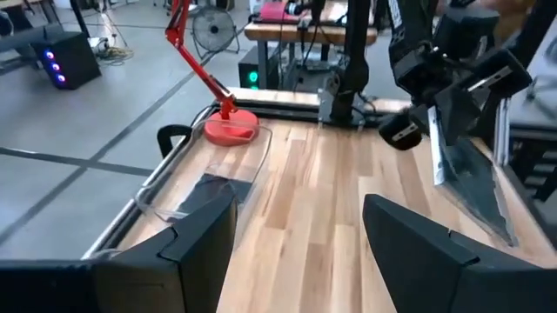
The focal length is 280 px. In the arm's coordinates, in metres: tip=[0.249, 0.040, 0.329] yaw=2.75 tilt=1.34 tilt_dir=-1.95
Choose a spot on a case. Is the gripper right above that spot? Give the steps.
Case: pixel (471, 174)
Where the gripper would land: below the picture
Offset right in the picture ≈ 0.201 m
Offset up in the picture ≈ 0.174 m
Picture right, in the arm's axes = (cos(yaw), sin(yaw)) = (cos(2.75), sin(2.75)) = (-0.924, 0.382)
Picture up, in the arm's axes = (-sin(yaw), cos(yaw)) = (-0.382, -0.924)
Move = offset right × picture right + offset up × picture up = 0.201 × (-0.924, 0.382) + 0.174 × (-0.382, -0.924) = (-0.252, -0.084) m
Target = tip + move = (0.249, 0.040) + (-0.252, -0.084) = (-0.003, -0.044) m
Length of the move = √((-0.252)² + (-0.084)²) = 0.266 m
Lined up (within 0.02 m)? 0.266 ≥ 0.02, so no
